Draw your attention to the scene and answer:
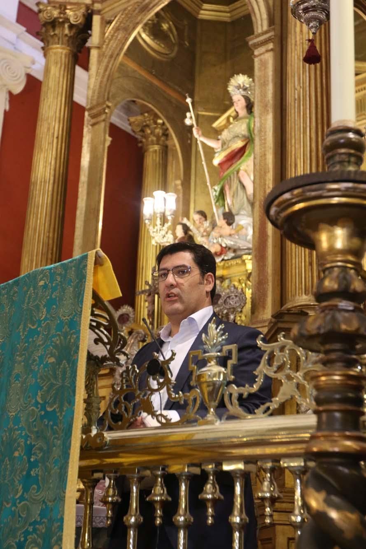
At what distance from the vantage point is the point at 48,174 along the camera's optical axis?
17.3 feet

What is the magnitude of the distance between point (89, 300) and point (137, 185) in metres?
5.57

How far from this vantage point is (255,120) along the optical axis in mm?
4254

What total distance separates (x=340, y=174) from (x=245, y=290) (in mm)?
3576

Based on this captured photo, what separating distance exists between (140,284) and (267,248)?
2056mm

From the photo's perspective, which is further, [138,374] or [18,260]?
[18,260]

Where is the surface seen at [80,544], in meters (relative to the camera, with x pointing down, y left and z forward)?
(0.62, 0.24, 1.79)

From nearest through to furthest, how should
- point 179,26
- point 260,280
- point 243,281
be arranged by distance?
point 260,280, point 243,281, point 179,26

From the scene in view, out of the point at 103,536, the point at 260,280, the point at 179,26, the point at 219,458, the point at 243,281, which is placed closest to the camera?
the point at 219,458

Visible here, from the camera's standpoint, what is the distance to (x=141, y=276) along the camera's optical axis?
5.92m

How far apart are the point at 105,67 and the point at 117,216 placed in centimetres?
196

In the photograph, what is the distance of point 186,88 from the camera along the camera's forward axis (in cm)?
585

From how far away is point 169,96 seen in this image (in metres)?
5.81

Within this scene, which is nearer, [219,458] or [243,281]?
[219,458]

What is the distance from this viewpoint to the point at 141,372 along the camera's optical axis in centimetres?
182

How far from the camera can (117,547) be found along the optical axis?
194cm

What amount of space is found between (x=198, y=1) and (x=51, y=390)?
190 inches

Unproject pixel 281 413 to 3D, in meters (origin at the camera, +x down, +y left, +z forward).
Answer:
(0.59, -0.42, 3.33)

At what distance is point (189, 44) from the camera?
5.97 metres

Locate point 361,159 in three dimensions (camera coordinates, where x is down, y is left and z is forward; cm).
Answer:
(-17, -26, 114)

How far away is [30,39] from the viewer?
22.4ft

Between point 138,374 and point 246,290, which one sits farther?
point 246,290

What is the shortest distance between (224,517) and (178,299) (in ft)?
2.35
